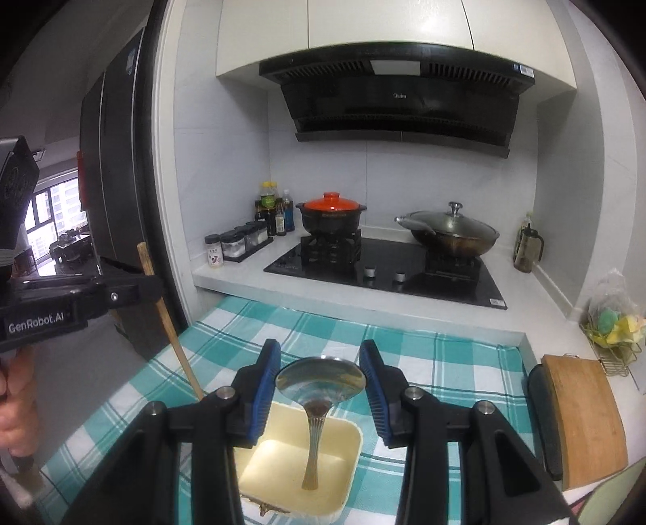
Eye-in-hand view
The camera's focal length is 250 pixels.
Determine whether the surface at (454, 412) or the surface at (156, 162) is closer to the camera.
surface at (454, 412)
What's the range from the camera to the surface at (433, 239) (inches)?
25.5
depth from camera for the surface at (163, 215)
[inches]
25.3
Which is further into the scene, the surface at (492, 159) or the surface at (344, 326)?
surface at (492, 159)
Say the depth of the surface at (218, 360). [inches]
20.0
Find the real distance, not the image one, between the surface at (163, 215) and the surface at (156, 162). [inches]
6.7
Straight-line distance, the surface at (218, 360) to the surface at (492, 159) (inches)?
46.6
